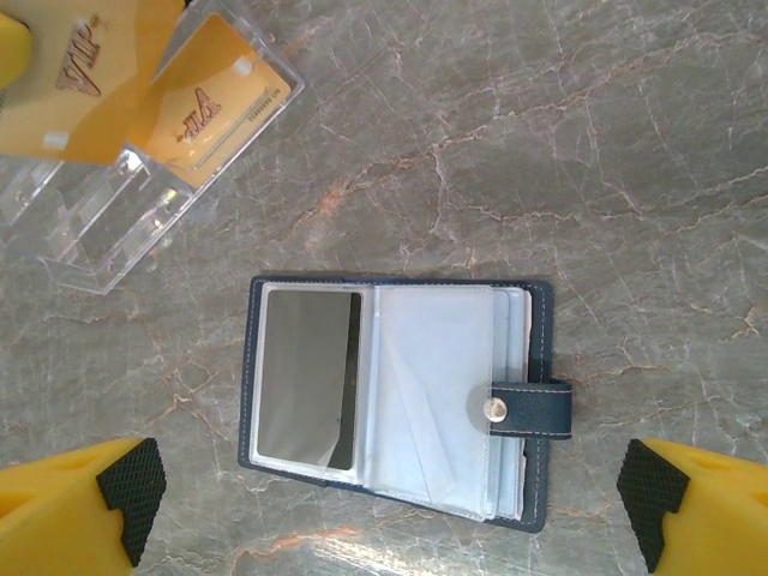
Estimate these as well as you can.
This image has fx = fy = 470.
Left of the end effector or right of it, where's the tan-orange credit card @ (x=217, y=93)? left
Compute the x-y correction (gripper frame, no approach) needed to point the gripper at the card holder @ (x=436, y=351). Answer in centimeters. The gripper should go 2.1 cm right and 4.6 cm down.
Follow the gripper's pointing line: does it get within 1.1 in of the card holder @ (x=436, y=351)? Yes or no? No
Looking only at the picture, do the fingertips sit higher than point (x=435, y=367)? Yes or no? No.
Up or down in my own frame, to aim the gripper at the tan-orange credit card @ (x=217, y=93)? Go up.
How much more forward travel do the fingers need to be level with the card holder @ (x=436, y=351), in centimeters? 10.7 cm or so.
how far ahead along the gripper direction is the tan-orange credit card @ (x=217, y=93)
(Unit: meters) That'd be 0.207 m.
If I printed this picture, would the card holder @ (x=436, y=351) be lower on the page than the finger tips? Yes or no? No.
